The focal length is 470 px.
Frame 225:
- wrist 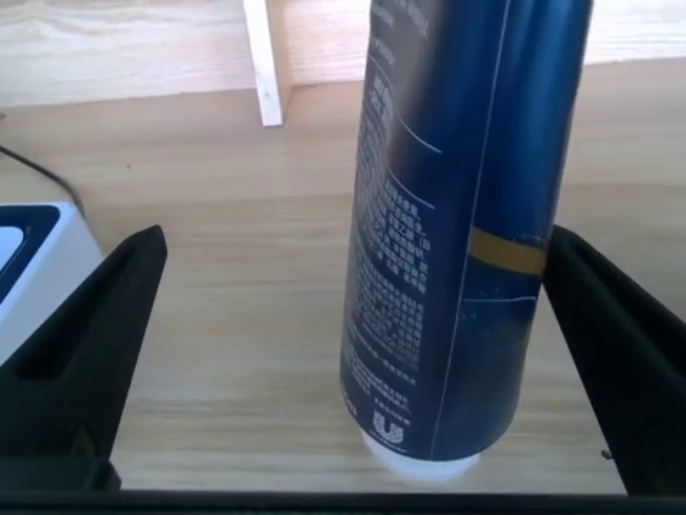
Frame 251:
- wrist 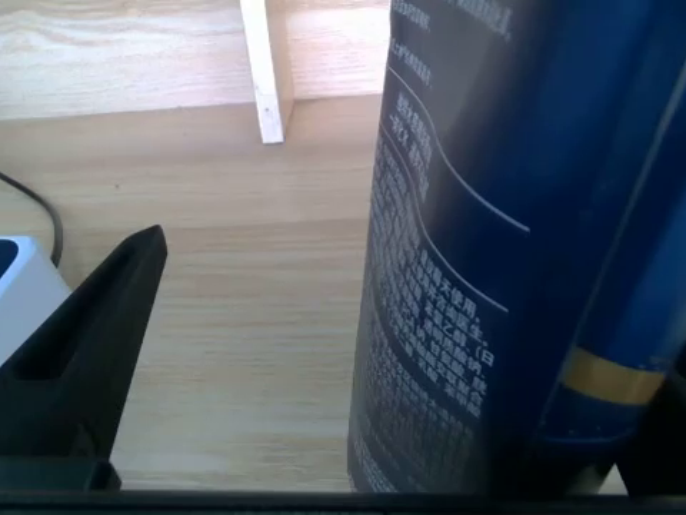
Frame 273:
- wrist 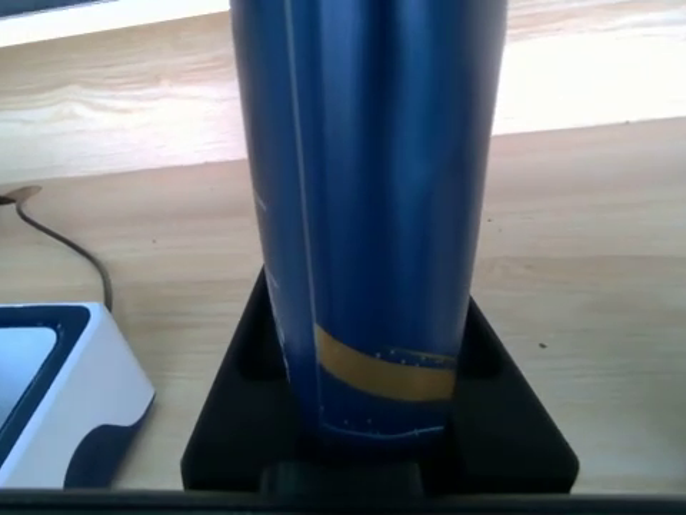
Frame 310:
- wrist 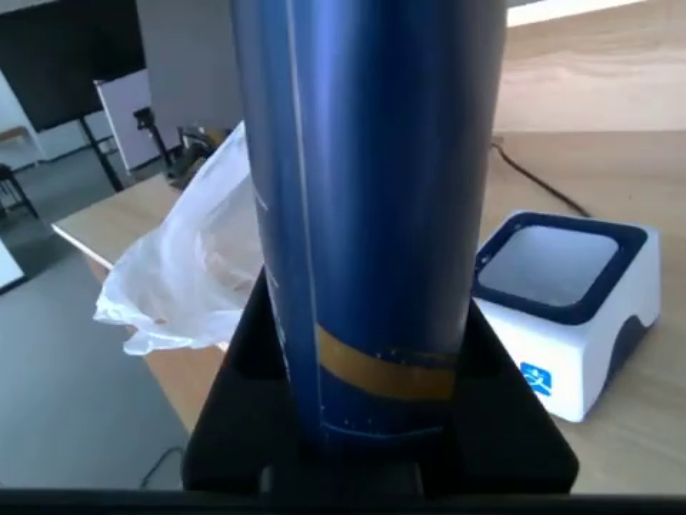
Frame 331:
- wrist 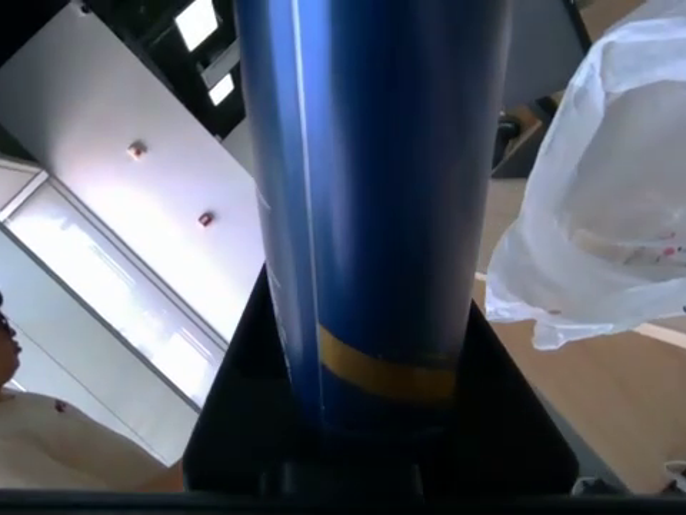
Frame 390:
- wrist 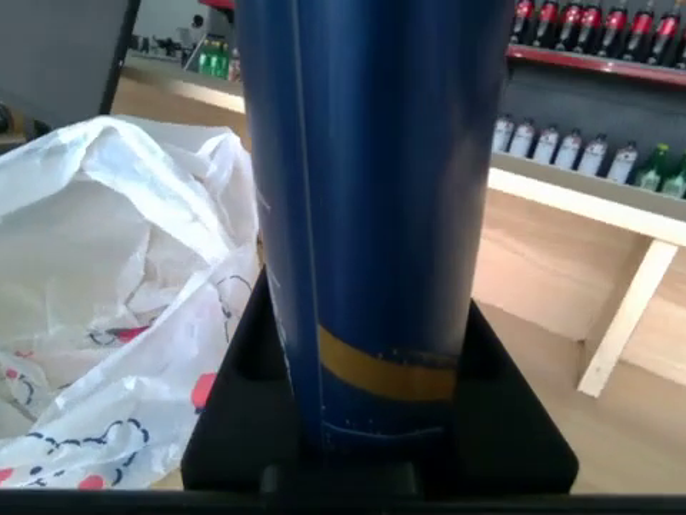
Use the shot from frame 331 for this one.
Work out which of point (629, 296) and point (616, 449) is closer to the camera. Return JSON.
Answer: {"answer": "point (629, 296)"}
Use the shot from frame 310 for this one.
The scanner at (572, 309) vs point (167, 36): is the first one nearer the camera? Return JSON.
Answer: {"answer": true}
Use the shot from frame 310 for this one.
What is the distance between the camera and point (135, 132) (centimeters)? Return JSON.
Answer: {"answer_cm": 137.6}
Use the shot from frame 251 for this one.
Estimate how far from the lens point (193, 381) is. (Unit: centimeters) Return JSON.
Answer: {"answer_cm": 19.1}
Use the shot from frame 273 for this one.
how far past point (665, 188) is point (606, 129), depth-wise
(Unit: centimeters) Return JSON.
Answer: {"answer_cm": 8.4}
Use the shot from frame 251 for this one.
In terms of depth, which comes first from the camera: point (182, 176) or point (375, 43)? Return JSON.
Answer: {"answer": "point (182, 176)"}
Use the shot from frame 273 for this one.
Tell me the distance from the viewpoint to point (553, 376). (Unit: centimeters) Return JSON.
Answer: {"answer_cm": 22.9}
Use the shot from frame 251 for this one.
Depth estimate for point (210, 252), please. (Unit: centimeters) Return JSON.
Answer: {"answer_cm": 25.5}
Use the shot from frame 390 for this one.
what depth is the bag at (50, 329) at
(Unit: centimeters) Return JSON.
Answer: {"answer_cm": 34.8}
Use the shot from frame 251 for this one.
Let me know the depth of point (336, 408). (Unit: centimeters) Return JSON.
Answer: {"answer_cm": 17.4}
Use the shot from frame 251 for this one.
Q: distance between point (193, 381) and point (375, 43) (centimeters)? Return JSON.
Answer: {"answer_cm": 33.8}
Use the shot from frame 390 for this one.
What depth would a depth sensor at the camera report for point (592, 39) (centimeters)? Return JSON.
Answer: {"answer_cm": 159.8}
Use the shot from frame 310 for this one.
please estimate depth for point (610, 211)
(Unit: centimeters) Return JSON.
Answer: {"answer_cm": 41.9}
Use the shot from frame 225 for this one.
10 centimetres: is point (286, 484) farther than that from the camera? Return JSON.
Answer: {"answer": true}
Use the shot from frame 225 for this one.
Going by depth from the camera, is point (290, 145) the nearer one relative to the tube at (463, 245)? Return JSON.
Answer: {"answer": false}
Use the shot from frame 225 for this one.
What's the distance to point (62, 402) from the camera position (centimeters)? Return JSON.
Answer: {"answer_cm": 7.0}
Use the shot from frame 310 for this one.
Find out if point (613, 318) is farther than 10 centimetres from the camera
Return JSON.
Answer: {"answer": true}
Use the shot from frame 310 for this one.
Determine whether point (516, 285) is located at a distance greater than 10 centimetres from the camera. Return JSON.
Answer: {"answer": true}
